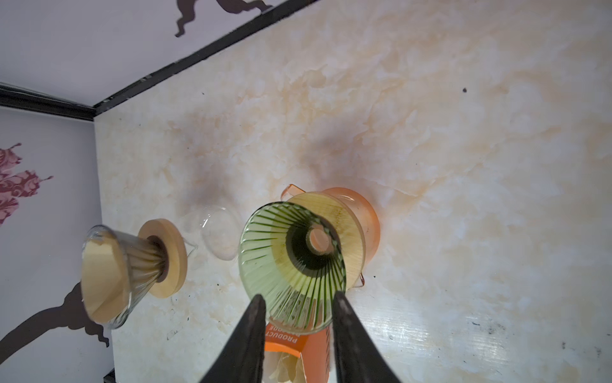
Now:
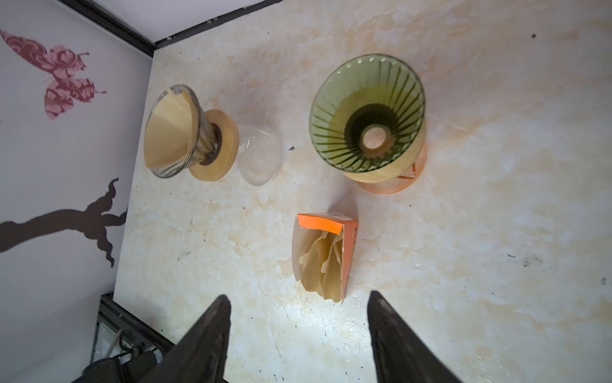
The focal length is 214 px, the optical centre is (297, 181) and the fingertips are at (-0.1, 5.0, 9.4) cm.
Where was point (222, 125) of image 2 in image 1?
[162, 235]
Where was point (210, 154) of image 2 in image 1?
[162, 263]
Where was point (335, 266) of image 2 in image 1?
[303, 382]
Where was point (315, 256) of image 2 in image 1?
[283, 371]
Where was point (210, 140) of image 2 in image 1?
[153, 252]
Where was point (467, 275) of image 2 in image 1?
[438, 344]
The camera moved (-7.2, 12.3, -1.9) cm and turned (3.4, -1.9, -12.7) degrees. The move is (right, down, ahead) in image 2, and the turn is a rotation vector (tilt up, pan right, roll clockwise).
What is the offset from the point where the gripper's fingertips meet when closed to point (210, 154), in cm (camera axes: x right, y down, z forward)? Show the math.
Match in image 1: (162, 263)
Lens distortion: small, but non-square pixels can throw off triangulation
Depth ≈ 29.8 cm
Right of the camera ≈ -12.0 cm
Down from the camera ≈ -3.5 cm
Offset = (right, down, depth) − fingertips = (-12.0, -3.5, 29.8) − (-0.1, 5.0, 9.4) = (-11.9, -8.5, 20.4) cm
Would the fingertips close on that exact spot? no
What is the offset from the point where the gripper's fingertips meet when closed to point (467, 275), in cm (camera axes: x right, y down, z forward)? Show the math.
Match in image 1: (438, 344)
Lens distortion: small
Corrected for the turn = (438, 344) rotated by (-3.4, 1.9, 12.7) degrees = (412, 399)
Parallax in y = 399 − 275 = 124 px
Pixels from centre = 399 − 181 = 218 px
Depth = (focal length × move down − pixels from centre × move ahead) / parallax = (214 × 12.3 − 218 × (-1.9)) / 124 = (2632.2 − (-414.2)) / 124 = 3046.4 / 124 = 24.6 cm
Right of the camera ≈ 19.7 cm
Down from the camera ≈ 10.0 cm
Offset = (right, down, depth) − fingertips = (19.7, 10.0, 24.6) − (-0.1, 5.0, 9.4) = (19.8, 5.0, 15.2) cm
Would the fingertips close on that exact spot? no
